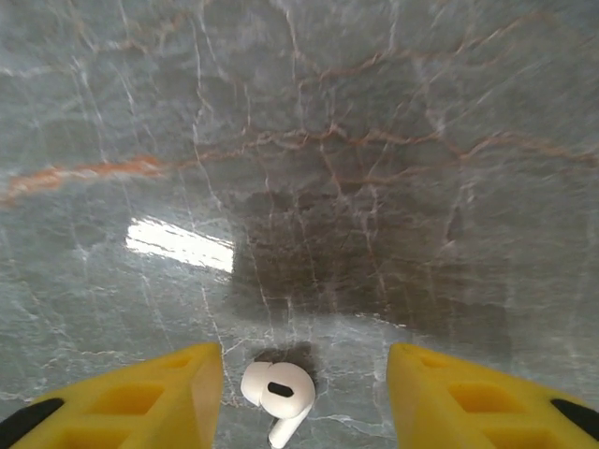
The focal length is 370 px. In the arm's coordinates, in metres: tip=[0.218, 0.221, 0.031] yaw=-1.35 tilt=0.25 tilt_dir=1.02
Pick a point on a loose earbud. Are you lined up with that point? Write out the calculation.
Loose earbud: at (278, 391)
Spot straight below the gripper: (315, 323)
Error right in the image ~ -0.008 m
Error up in the image ~ -0.017 m
Image right, in the arm's axes = (cos(yaw), sin(yaw)) = (cos(-1.35), sin(-1.35)) = (0.219, -0.976)
Image up, in the arm's axes = (-sin(yaw), cos(yaw)) = (0.976, 0.219)
Move = error right * image right + error up * image up = -0.008 * (0.219, -0.976) + (-0.017) * (0.976, 0.219) = (-0.018, 0.004) m
Goal = tip + move = (0.218, 0.221) + (-0.018, 0.004) = (0.200, 0.225) m
Distance to move = sqrt((-0.018)**2 + 0.004**2) = 0.018 m
Lined up (within 0.02 m)? 0.018 < 0.02, so yes
